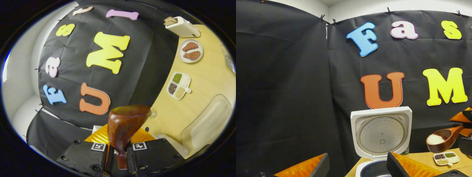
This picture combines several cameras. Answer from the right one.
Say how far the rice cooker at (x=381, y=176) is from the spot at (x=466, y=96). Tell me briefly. Best guess: 80 cm.
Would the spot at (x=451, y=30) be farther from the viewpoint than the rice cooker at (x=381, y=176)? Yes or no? yes
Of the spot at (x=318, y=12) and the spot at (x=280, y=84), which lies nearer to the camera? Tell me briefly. The spot at (x=280, y=84), by the look of it.
